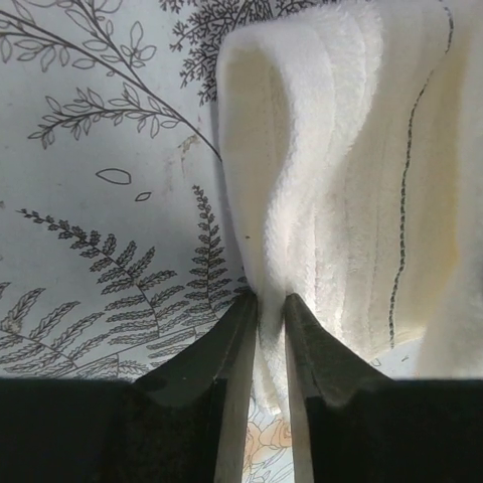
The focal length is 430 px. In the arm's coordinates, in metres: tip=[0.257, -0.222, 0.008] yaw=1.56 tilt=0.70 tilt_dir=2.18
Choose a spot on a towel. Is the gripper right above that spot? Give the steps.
Towel: pixel (439, 188)
Where the gripper would land: (269, 302)
Offset right in the image: about 0.070 m
Offset up in the image: about 0.031 m
Image right, in the arm's axes = (cos(yaw), sin(yaw)) = (cos(1.56), sin(1.56)) = (0.011, 1.000)
Image up, in the arm's axes = (-sin(yaw), cos(yaw)) = (-1.000, 0.011)
Move = offset right * image right + offset up * image up = 0.070 * (0.011, 1.000) + 0.031 * (-1.000, 0.011) = (-0.030, 0.070) m
Target = tip + move = (0.257, -0.222) + (-0.030, 0.070) = (0.227, -0.152) m
Distance to move = sqrt((-0.030)^2 + 0.070^2) = 0.076 m
Lined up (within 0.02 m)? 0.076 >= 0.02, so no
